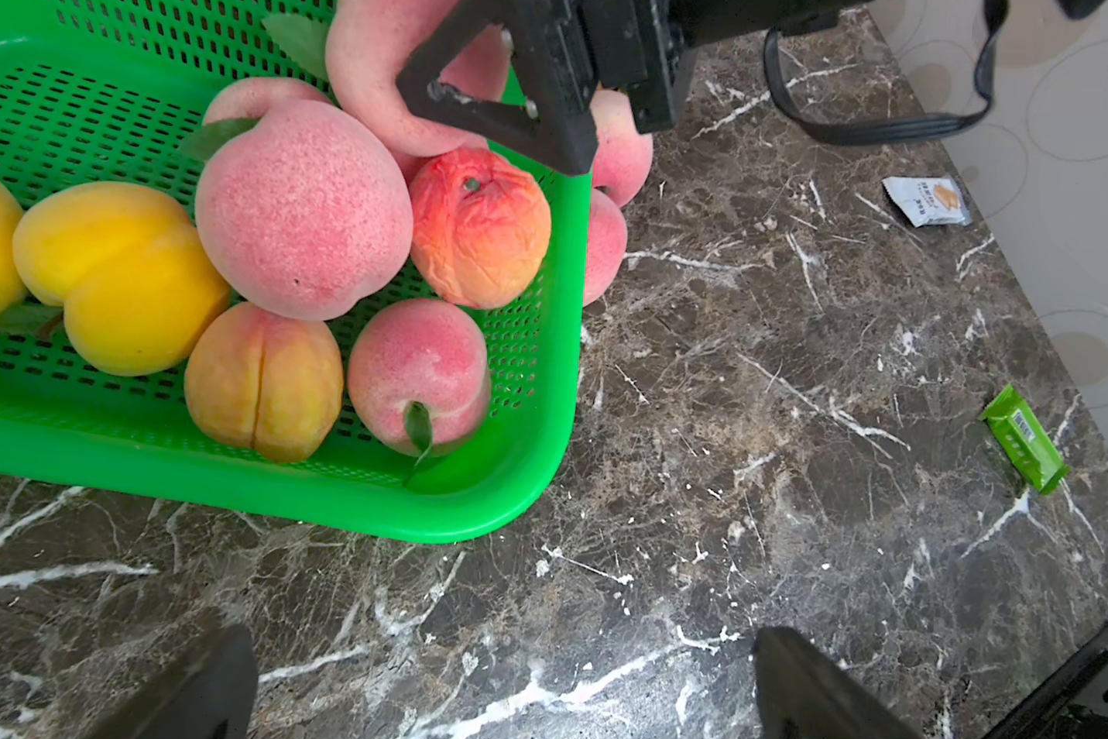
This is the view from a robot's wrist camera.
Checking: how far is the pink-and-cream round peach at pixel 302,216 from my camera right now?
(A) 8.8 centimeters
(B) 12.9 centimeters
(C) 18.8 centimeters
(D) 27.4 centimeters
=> C
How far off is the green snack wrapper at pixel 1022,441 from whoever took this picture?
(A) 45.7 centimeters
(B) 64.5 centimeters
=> A
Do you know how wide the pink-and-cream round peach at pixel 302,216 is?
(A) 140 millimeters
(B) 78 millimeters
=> B
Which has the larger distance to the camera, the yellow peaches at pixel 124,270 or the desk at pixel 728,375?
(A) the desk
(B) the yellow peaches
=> A
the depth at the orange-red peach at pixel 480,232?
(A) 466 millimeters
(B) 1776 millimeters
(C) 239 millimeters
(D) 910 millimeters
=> C
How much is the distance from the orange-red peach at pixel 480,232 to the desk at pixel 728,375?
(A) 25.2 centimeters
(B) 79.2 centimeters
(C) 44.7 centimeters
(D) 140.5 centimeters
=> A
